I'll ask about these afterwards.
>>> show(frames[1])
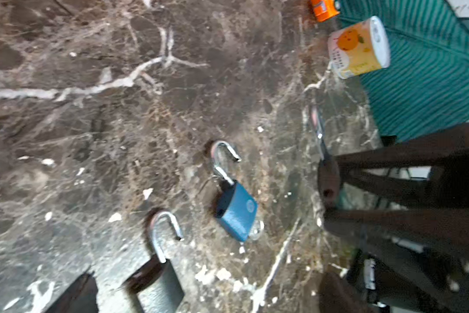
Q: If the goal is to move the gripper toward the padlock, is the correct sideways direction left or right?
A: Left.
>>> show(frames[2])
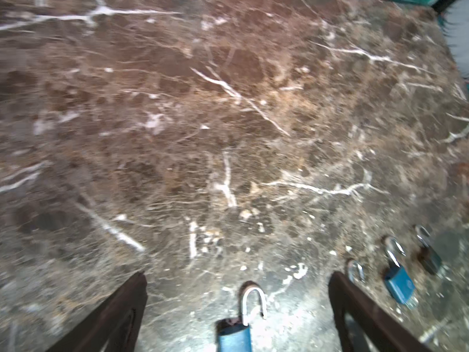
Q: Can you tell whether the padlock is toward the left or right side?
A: Right.
